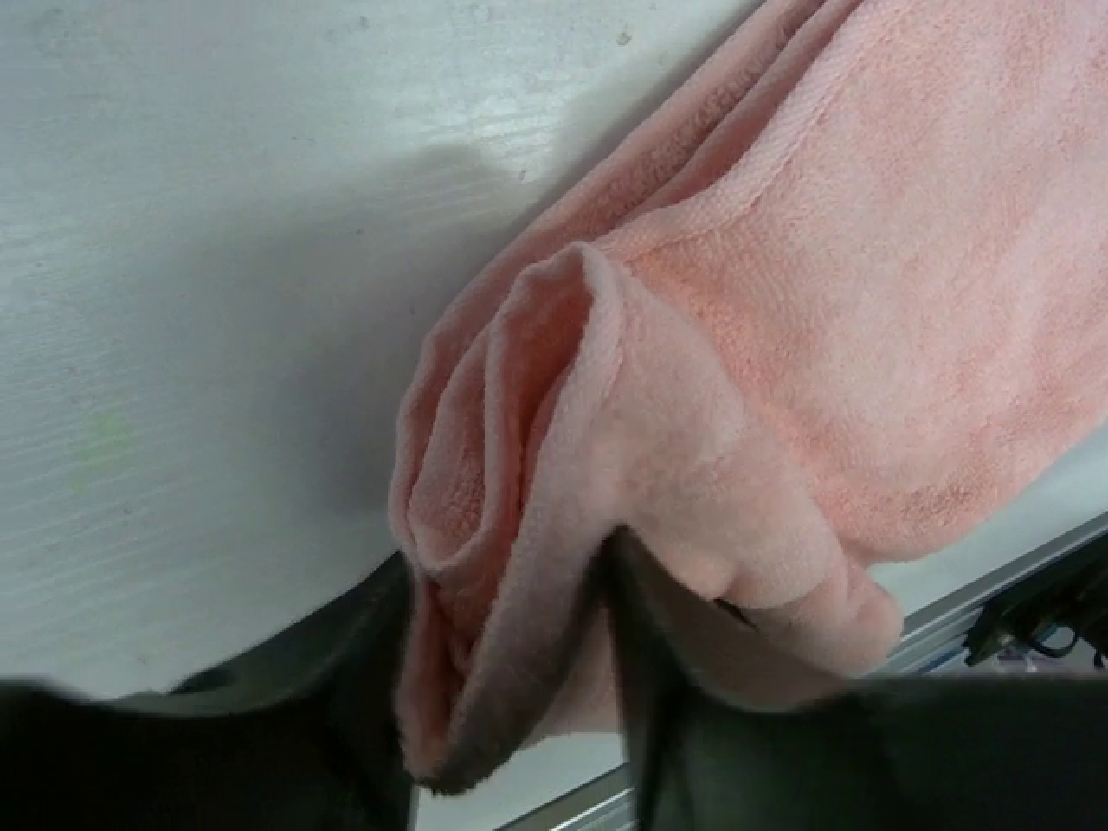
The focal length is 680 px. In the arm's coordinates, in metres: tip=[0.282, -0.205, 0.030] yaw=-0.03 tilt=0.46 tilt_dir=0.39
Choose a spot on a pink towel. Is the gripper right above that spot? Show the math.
Pink towel: at (802, 336)
Going straight down, the gripper lands at: (528, 532)
Offset right in the image ≈ 0.068 m
Offset up in the image ≈ 0.033 m
Image right, in the arm's axes = (cos(yaw), sin(yaw)) = (cos(-0.03), sin(-0.03)) = (1.000, -0.030)
Image up, in the arm's axes = (-sin(yaw), cos(yaw)) = (0.030, 1.000)
Move = offset right × image right + offset up × image up = 0.068 × (1.000, -0.030) + 0.033 × (0.030, 1.000) = (0.069, 0.031) m
Goal = tip + move = (0.282, -0.205) + (0.069, 0.031) = (0.351, -0.174) m
Distance to move = √(0.069² + 0.031²) = 0.076 m
Lined up (within 0.02 m)? 0.076 ≥ 0.02, so no
